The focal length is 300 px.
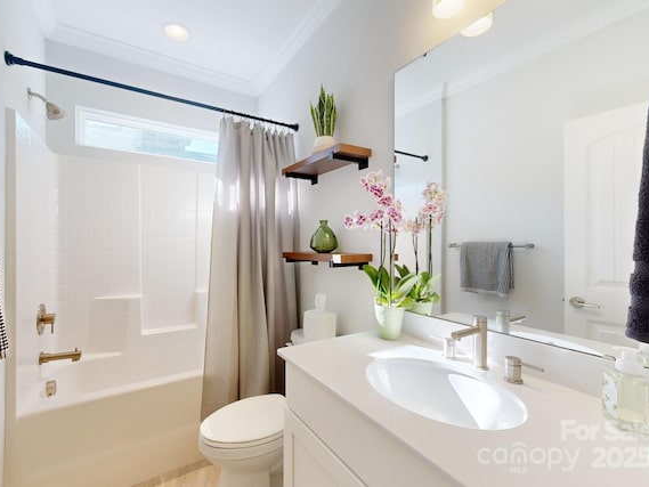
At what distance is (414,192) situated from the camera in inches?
48.2

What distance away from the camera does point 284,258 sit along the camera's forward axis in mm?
1873

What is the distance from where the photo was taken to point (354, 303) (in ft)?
5.03

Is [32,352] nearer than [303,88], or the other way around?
[32,352]

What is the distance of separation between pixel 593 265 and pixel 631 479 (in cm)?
47

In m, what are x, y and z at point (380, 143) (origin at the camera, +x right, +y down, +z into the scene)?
(0.25, -0.46, 1.39)

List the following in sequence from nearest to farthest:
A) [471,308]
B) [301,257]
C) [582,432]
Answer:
1. [582,432]
2. [471,308]
3. [301,257]

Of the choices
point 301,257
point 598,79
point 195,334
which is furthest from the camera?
point 195,334

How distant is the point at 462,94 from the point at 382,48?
1.65 feet

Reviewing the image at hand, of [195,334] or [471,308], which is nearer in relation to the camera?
[471,308]

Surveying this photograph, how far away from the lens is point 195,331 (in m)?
2.34

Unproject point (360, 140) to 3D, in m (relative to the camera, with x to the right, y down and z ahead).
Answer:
(0.18, -0.51, 1.49)

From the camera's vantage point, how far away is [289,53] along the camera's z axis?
1.99m

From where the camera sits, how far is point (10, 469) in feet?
3.97

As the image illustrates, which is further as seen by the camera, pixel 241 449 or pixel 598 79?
pixel 241 449

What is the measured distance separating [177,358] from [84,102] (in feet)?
6.33

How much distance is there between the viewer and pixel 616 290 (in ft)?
2.45

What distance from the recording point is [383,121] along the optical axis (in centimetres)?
137

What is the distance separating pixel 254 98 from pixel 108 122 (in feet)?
3.66

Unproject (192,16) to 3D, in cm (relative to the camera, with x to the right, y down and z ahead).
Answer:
(-77, -131, 170)

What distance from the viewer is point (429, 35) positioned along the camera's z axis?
3.86ft

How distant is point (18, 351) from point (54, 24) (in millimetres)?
1899

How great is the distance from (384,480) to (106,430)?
157 centimetres
